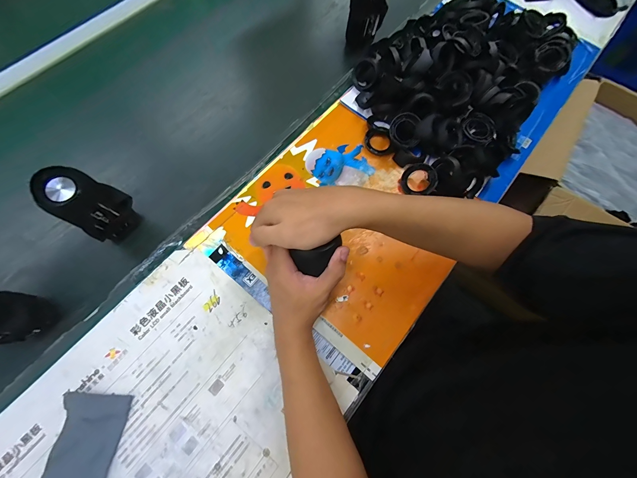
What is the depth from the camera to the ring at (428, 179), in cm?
51.5
